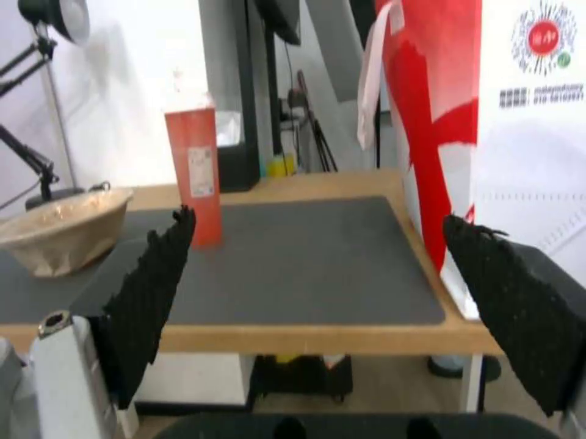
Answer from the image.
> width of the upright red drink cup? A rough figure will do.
About 63 mm.
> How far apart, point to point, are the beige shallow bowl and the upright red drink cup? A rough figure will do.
About 193 mm apart.
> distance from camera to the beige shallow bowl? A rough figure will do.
420 mm or so.
